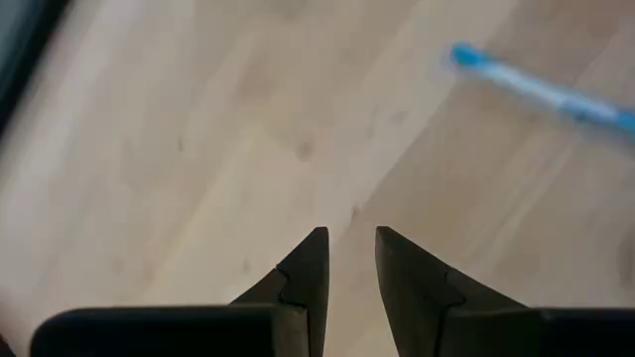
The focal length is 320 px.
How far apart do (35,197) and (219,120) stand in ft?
0.69

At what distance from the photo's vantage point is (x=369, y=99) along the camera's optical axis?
0.19 m

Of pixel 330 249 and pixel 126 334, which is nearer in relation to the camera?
pixel 126 334

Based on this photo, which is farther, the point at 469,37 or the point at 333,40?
the point at 333,40

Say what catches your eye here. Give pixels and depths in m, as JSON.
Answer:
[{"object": "blue toothbrush", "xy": [546, 91], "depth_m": 0.161}]

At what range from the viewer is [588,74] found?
15.7 centimetres

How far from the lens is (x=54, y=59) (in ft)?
0.92

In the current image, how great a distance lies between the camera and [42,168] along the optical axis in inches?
11.35

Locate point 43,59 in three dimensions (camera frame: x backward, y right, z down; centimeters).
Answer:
(-28.1, -24.5, -10.7)

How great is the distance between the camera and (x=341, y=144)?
19.9 cm

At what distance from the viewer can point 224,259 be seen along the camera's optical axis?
0.748 ft

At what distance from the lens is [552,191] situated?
6.45 inches

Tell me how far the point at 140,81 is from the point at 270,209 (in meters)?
0.15

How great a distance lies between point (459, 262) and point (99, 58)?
31.1 centimetres

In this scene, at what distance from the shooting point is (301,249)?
86 millimetres

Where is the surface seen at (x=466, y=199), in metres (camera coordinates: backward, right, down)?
(-0.177, 0.081, 0.010)

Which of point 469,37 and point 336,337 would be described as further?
point 336,337

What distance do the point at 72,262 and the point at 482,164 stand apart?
33.1 centimetres
